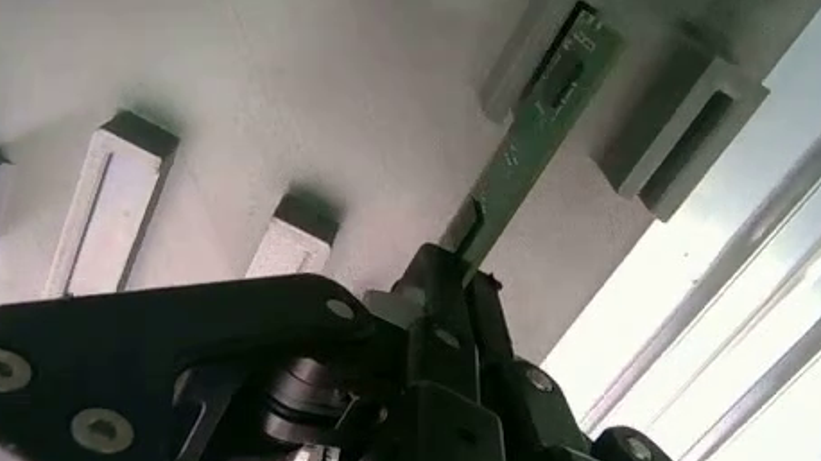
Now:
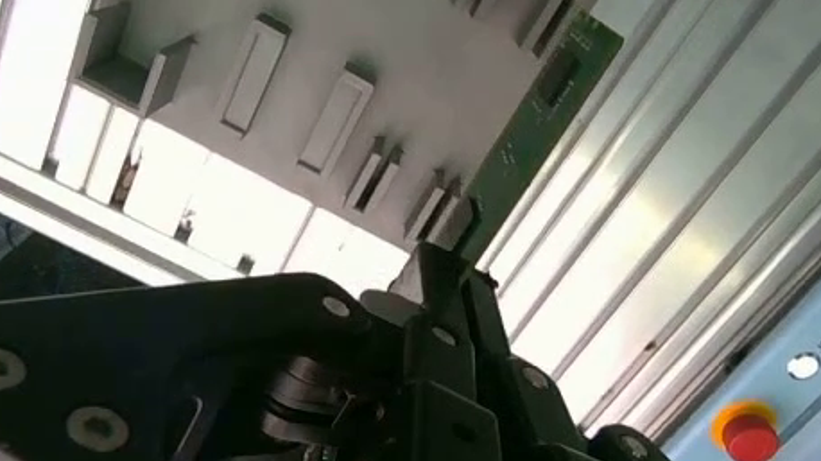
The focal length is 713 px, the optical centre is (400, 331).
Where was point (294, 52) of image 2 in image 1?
[189, 170]
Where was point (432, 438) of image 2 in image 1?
on the gripper
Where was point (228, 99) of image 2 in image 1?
[72, 254]
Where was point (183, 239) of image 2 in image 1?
hidden
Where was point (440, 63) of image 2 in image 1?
[453, 197]
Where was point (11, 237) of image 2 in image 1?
out of view
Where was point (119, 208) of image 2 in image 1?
out of view
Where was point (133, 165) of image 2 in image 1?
out of view
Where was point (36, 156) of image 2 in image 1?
out of view
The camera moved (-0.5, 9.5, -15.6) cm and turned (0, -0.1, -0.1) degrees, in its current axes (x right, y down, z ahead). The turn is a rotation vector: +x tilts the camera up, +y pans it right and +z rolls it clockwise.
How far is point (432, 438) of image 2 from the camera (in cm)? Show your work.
In image 1: it moves with the camera, so can't triangulate
Estimated depth: about 9.0 cm
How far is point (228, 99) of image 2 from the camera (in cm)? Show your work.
In image 1: (72, 254)
Lens distortion: small
With the camera's turn undone = (72, 254) rotated by (0, 0.1, 0.1) degrees = (74, 253)
Parallax in x = 74 - 228 = -154 px
Pixels from centre = 74 - 400 = -326 px
Depth = (focal length * move right - pixels from centre * move ahead) / parallax = (713 * (-0.5) - (-326) * (-15.6)) / (-154) = (-356.5 - 5085.6) / (-154) = -5442.1 / (-154) = 35.3 cm
